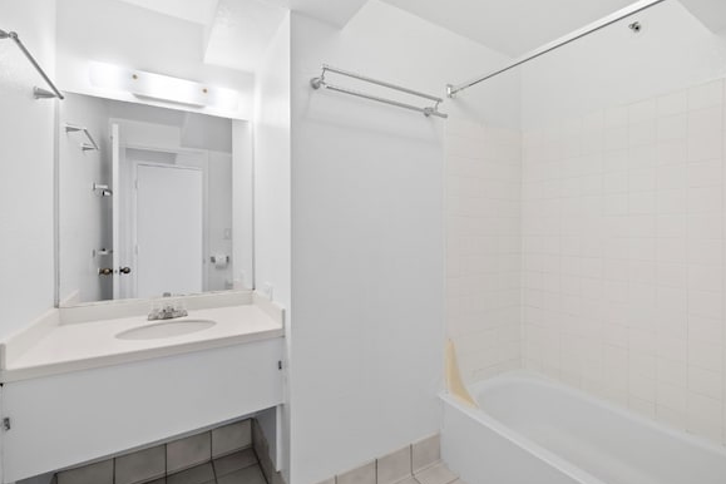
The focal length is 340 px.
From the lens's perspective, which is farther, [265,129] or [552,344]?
[552,344]

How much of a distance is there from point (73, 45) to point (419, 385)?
232 centimetres

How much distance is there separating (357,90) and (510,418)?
7.05ft

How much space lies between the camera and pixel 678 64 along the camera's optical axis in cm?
169

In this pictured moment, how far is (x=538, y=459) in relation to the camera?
1424mm

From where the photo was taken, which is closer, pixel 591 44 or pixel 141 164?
pixel 141 164

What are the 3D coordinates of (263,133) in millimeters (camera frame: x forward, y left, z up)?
(1802, 519, 571)

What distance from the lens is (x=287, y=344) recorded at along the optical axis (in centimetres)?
150

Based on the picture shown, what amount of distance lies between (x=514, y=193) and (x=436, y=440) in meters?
1.66

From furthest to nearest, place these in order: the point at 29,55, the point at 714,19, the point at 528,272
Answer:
1. the point at 528,272
2. the point at 714,19
3. the point at 29,55

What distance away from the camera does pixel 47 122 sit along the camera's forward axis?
1.42 metres

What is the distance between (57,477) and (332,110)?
6.82 ft

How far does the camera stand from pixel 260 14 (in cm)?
147

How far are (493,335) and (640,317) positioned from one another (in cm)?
80

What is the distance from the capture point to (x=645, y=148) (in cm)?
182

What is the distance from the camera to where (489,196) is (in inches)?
89.6

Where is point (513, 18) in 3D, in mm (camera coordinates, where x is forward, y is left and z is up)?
(1979, -884, 1317)

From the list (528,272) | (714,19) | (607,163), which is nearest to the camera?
(714,19)

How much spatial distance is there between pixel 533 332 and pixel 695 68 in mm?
1717

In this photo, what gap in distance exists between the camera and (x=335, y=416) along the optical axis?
62.3 inches

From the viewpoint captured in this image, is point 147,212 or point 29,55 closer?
point 29,55

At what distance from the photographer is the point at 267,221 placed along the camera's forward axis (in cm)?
174

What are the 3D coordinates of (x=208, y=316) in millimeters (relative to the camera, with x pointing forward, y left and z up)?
(1701, 752, -362)
